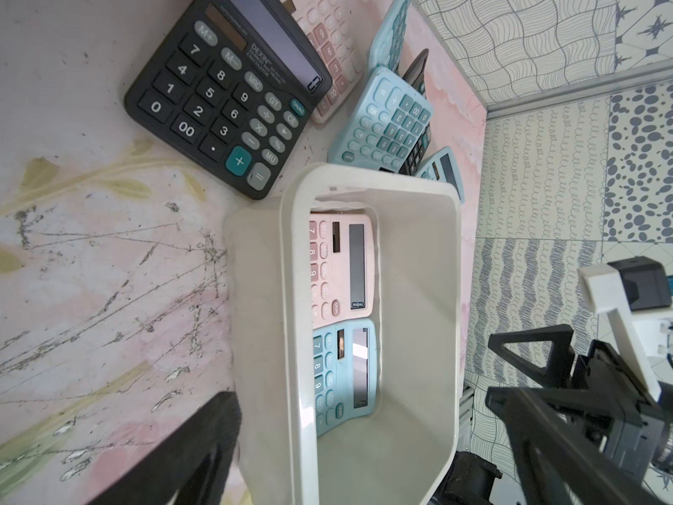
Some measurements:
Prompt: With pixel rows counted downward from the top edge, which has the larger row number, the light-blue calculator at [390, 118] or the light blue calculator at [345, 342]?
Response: the light blue calculator

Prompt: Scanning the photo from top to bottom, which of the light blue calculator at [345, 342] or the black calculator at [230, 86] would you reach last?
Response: the light blue calculator

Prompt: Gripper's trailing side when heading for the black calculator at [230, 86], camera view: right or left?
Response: right

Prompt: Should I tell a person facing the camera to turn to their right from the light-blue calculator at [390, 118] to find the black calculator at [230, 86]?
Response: yes

